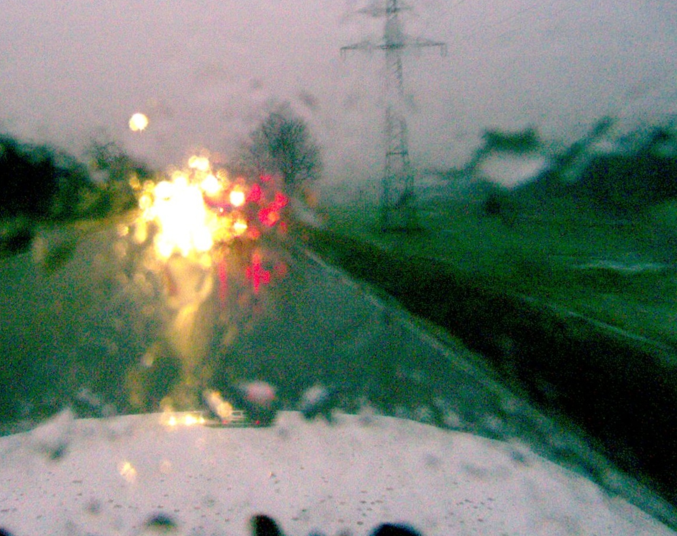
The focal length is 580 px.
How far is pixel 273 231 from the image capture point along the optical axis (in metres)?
18.6

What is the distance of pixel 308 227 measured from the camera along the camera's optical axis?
79.6ft

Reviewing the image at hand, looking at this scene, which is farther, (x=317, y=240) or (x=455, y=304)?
(x=317, y=240)

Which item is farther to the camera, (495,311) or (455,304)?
(455,304)

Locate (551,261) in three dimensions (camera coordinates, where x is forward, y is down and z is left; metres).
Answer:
(40.02, -0.64, -12.92)

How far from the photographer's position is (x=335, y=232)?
2048 cm

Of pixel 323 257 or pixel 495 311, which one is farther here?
pixel 323 257

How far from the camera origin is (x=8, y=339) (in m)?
5.71

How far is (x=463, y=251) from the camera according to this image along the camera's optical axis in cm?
4659

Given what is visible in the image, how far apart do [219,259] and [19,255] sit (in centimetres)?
638

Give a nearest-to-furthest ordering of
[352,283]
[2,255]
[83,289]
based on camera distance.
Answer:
[83,289], [352,283], [2,255]

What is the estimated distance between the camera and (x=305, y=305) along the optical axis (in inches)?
313

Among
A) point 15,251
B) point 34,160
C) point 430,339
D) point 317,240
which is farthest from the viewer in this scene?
point 34,160

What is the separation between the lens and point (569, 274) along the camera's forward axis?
34.7 meters

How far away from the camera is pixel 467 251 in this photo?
46.5 m

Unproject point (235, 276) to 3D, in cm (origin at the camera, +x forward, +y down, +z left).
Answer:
(1872, 29, 344)

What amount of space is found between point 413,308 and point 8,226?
20497 millimetres

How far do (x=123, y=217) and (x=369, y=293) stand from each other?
33071mm

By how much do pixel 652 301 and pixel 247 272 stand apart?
16.7m

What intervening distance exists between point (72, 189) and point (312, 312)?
99.0 feet

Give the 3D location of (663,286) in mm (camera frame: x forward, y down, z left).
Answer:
(30010, 559, -14256)

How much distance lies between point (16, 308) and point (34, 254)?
8.44 metres

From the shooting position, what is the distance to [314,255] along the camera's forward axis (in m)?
14.4
